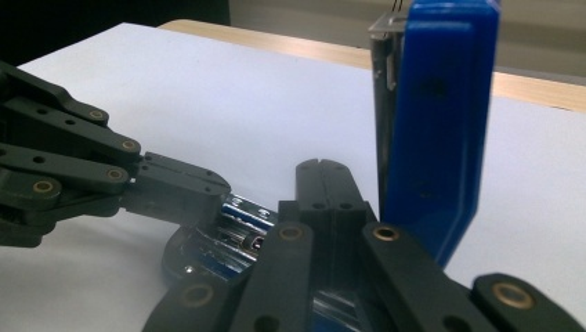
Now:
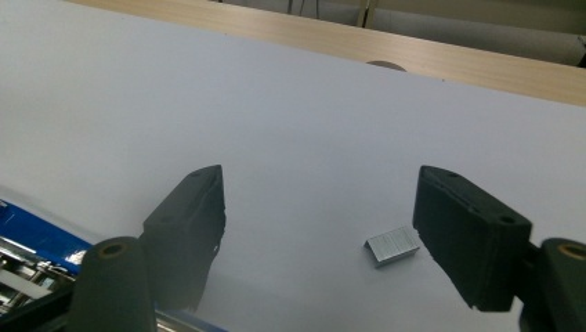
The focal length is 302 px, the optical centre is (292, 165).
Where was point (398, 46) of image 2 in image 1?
[568, 94]
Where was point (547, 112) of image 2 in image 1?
out of view
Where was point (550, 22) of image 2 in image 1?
out of view
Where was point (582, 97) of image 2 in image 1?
out of view
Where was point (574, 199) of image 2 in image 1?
out of view
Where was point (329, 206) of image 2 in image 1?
out of view
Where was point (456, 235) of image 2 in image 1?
on the gripper
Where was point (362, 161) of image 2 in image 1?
out of view
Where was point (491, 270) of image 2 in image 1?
on the gripper
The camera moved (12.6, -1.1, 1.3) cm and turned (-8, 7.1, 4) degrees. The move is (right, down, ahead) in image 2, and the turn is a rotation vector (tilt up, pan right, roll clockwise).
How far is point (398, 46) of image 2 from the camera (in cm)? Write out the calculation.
In image 1: (568, 94)
Lens distortion: small
With the camera's turn undone = (568, 94) rotated by (8, -7.1, -4) degrees = (510, 40)
Disparity in x = 510 - 398 = 112 px
Pixels from centre = 510 - 292 = 218 px
Depth = (focal length · move right - pixels from centre · move ahead) / disparity = (302 · 12.6 - 218 · 1.3) / 112 = (3805.2 - 283.4) / 112 = 3521.8 / 112 = 31.4 cm
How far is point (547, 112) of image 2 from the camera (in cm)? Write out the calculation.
In image 1: out of view, so can't triangulate
Estimated depth ≈ 21.9 cm
